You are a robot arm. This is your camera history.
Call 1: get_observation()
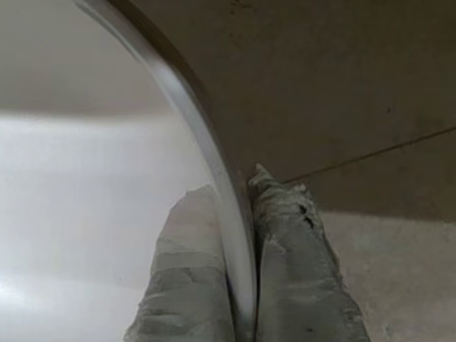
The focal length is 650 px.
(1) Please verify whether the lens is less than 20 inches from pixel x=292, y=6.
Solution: no
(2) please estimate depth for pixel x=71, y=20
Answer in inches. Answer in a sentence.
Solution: The camera is separated from pixel x=71, y=20 by 5.3 inches.
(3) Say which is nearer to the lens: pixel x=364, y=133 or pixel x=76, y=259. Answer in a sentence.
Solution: Between pixel x=364, y=133 and pixel x=76, y=259, the one closer to the camera is pixel x=76, y=259.
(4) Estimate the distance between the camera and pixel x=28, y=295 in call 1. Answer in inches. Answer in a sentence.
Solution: From where the picture was taken, pixel x=28, y=295 in call 1 is about 6.1 inches away.
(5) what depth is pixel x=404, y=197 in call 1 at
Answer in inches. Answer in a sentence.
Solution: The distance between the camera and pixel x=404, y=197 in call 1 comes out to 26.7 inches.
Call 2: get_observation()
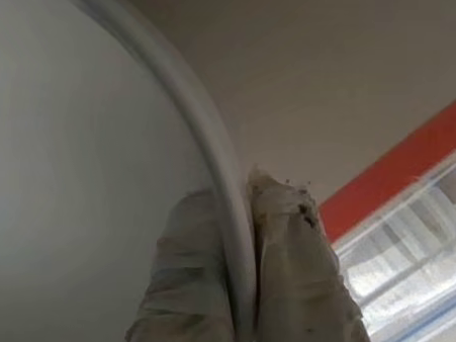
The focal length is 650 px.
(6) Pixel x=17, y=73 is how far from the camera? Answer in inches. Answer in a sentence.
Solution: The depth of pixel x=17, y=73 is 5.7 inches.
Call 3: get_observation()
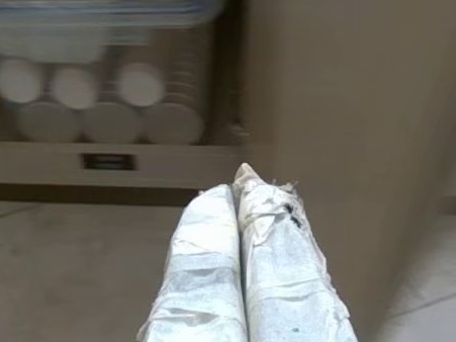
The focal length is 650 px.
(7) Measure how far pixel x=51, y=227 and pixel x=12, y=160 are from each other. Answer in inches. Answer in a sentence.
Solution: The straight-line distance between pixel x=51, y=227 and pixel x=12, y=160 is 4.3 inches.
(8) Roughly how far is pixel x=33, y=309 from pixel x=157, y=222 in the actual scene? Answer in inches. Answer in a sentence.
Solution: Pixel x=33, y=309 and pixel x=157, y=222 sit about 8.2 inches from each other.
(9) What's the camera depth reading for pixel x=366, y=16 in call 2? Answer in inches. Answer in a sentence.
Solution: From where the picture was taken, pixel x=366, y=16 in call 2 is about 6.6 inches away.
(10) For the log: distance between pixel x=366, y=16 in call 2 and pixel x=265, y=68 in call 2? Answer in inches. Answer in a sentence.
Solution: Measured point to point, pixel x=366, y=16 in call 2 and pixel x=265, y=68 in call 2 are 1.1 inches apart.
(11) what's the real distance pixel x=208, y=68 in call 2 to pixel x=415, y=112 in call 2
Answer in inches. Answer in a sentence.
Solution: The distance of pixel x=208, y=68 in call 2 from pixel x=415, y=112 in call 2 is about 2.1 inches.
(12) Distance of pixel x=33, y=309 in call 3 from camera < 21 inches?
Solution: no
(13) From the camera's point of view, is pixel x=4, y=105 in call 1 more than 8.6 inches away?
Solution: no
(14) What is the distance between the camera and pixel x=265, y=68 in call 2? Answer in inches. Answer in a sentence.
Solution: Looking through the camera, pixel x=265, y=68 in call 2 is about 6.9 inches away.
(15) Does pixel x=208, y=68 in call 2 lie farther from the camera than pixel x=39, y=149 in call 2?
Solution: yes
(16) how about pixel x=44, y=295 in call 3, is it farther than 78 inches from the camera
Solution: no
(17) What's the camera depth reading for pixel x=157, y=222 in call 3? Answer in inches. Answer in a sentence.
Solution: The range from the camera to pixel x=157, y=222 in call 3 is 35.7 inches.
